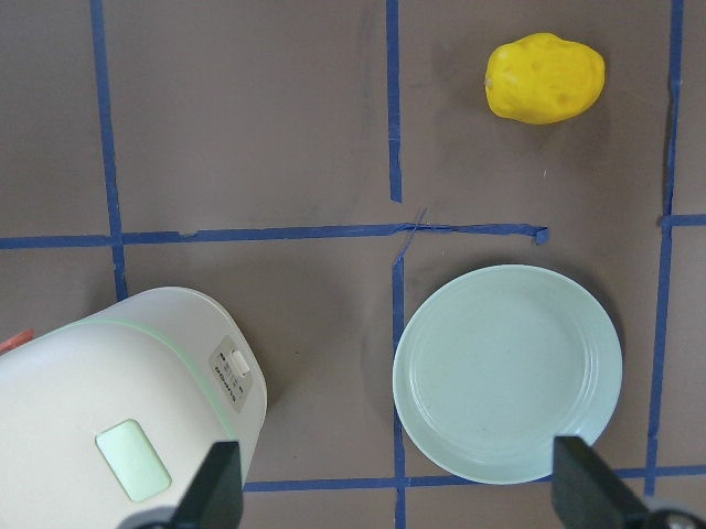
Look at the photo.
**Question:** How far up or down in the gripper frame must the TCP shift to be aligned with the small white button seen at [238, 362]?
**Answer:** Move the gripper 4.1 centimetres down.

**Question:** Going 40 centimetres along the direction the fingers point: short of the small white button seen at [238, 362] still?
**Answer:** no

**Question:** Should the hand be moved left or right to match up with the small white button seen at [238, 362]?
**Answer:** That's left.

